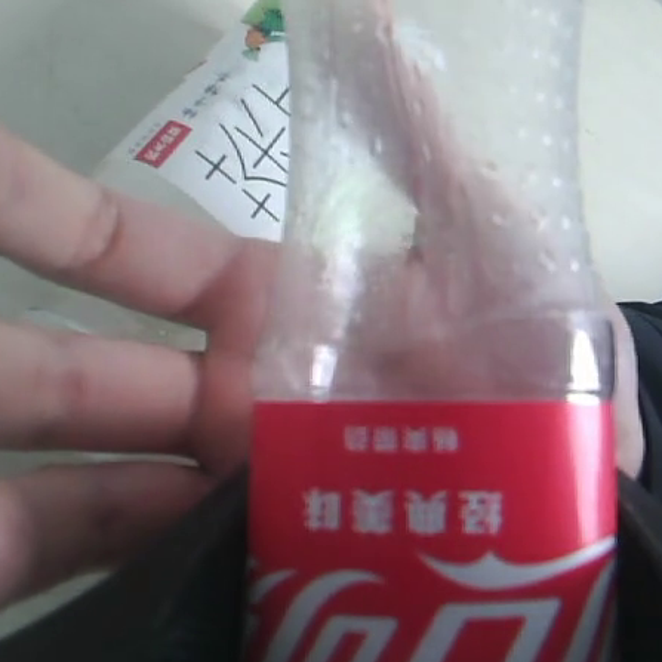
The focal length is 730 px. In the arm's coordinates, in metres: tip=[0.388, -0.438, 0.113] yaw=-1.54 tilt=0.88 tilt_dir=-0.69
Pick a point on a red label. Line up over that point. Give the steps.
Red label: at (431, 541)
Where the gripper would land: (158, 517)
Error right in the image ≈ -0.026 m (measured in the arm's xy plane; from this camera angle, the point appears right of the landing spot)
Error up in the image ≈ -0.002 m
Image right, in the arm's axes = (cos(yaw), sin(yaw)) = (cos(-1.54), sin(-1.54)) = (0.031, -1.000)
Image up, in the arm's axes = (-sin(yaw), cos(yaw)) = (1.000, 0.031)
Move = error right × image right + error up × image up = -0.026 × (0.031, -1.000) + (-0.002) × (1.000, 0.031) = (-0.003, 0.026) m
New position = tip + move = (0.388, -0.438) + (-0.003, 0.026) = (0.385, -0.412) m
Distance to move = √((-0.003)² + 0.026²) = 0.026 m
Lined up before the move (within 0.02 m)? 0.026 ≥ 0.02, so no
